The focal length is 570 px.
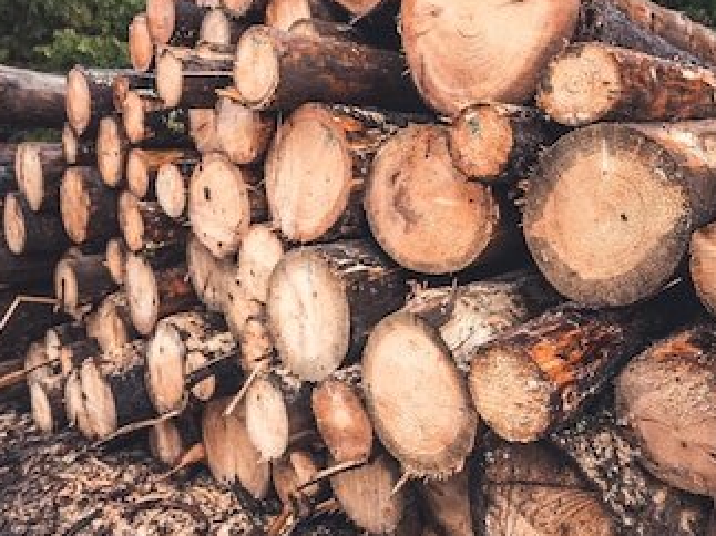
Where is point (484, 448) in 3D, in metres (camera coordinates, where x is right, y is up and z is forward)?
(0.40, -0.55, 1.81)

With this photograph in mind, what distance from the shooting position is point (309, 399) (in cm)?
235

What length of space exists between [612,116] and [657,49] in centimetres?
93

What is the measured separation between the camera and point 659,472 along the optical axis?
152 cm

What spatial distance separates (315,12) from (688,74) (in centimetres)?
161

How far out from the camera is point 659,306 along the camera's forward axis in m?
1.84

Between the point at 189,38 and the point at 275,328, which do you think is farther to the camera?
the point at 189,38

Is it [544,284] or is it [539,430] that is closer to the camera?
[539,430]

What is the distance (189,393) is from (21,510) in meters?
0.92

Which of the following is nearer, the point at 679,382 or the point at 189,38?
the point at 679,382

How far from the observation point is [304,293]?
7.15 feet

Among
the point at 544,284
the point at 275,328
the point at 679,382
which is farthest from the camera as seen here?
the point at 275,328

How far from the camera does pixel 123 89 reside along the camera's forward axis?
302 centimetres

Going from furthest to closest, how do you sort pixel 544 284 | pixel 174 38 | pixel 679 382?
pixel 174 38 > pixel 544 284 > pixel 679 382

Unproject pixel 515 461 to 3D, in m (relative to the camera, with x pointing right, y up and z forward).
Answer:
(0.48, -0.56, 1.74)

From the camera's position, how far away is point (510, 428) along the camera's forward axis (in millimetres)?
1551

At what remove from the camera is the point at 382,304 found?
2133mm

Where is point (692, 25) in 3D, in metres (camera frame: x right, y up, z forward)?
(2.18, 1.57, 3.36)

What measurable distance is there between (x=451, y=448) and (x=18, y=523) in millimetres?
2082

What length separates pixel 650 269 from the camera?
4.79ft

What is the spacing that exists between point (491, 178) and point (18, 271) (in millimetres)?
3244

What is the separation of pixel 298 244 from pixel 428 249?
615 millimetres

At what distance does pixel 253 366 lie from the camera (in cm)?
261
